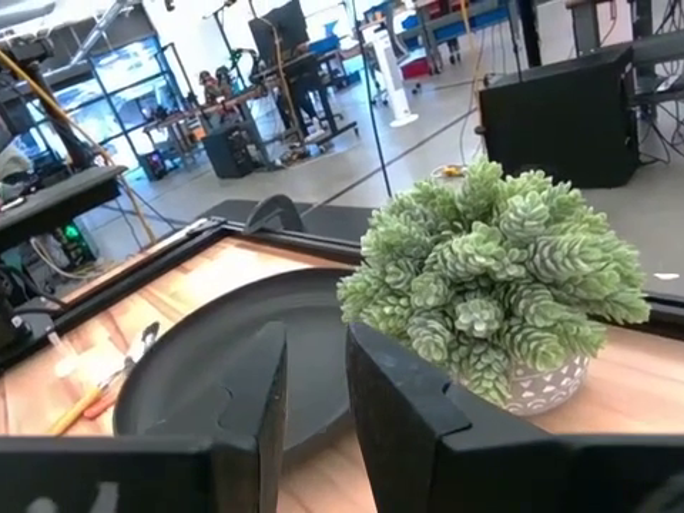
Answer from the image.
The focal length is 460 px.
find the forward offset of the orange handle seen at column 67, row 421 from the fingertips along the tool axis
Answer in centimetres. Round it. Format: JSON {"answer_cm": 27}
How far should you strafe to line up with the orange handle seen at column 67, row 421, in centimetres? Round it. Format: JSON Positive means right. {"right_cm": -22}
